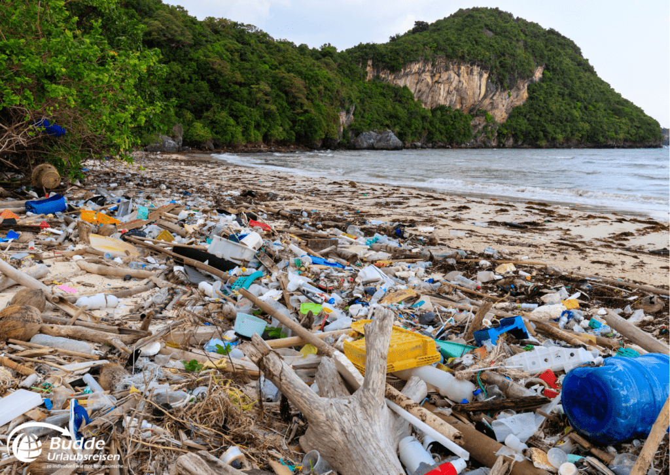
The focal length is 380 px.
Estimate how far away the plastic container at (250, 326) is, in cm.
324.6
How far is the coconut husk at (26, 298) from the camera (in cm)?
302.9
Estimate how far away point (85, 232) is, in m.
5.285
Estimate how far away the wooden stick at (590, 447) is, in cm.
197.1
